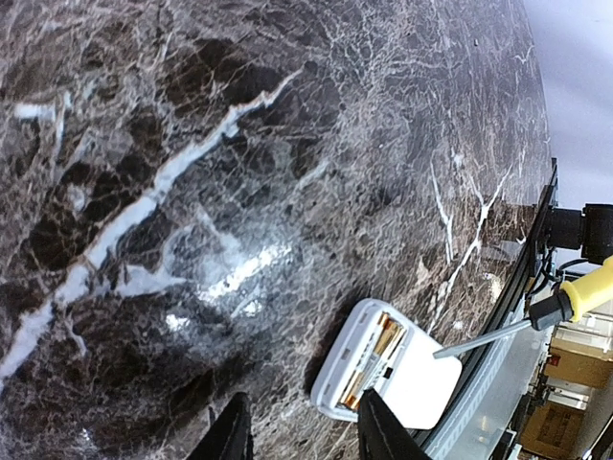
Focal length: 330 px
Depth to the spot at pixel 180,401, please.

Somewhere near 9.3 centimetres.

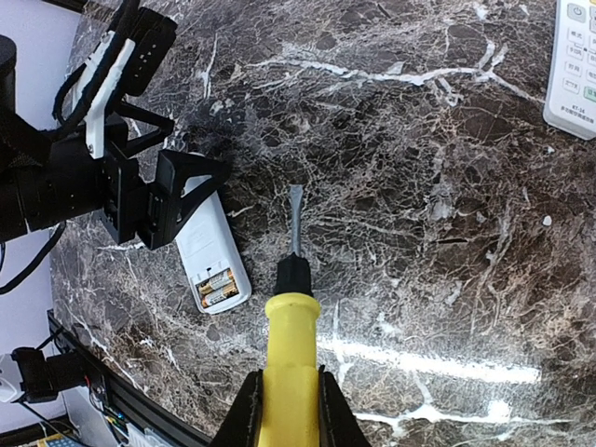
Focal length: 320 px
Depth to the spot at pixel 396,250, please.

Somewhere near 18.7 centimetres.

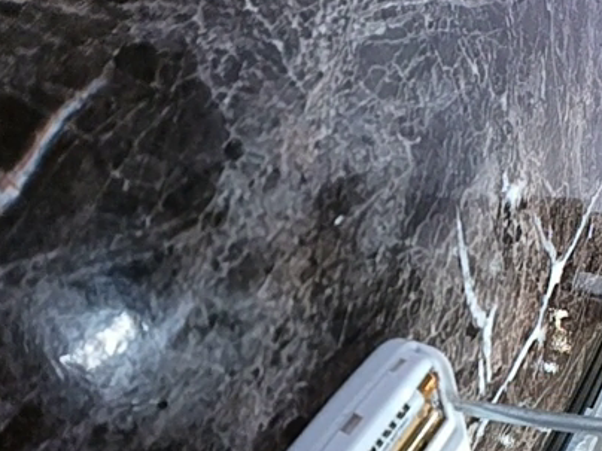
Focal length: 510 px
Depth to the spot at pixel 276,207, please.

Somewhere near 8.6 centimetres.

